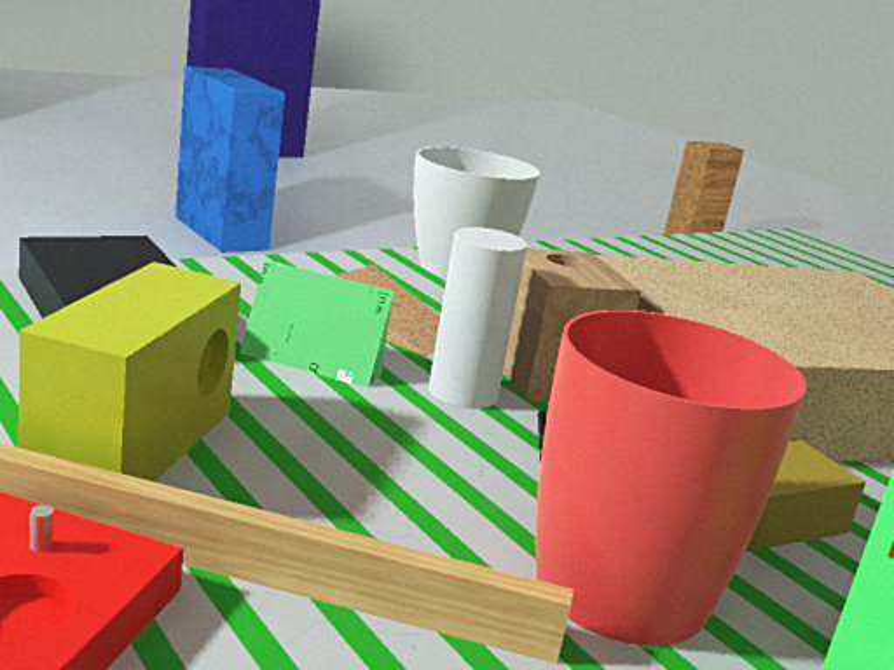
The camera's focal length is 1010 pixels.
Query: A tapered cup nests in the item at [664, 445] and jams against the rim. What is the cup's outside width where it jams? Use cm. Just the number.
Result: 8
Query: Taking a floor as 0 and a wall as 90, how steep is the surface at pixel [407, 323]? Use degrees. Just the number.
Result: 16
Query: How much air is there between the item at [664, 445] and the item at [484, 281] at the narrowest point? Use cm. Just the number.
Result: 11
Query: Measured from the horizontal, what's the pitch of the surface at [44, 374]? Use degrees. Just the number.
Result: 90
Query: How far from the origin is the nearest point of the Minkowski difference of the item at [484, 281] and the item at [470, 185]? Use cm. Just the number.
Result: 16
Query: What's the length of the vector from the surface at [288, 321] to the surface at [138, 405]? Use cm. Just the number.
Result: 16
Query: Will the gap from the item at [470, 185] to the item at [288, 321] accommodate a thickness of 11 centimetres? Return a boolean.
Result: true
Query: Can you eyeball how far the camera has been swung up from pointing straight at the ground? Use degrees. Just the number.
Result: 69
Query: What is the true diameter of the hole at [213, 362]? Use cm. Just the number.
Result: 3
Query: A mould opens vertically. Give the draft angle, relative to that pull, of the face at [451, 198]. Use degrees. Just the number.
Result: 7
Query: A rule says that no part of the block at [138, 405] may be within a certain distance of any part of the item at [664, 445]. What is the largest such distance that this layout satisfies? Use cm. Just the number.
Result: 14
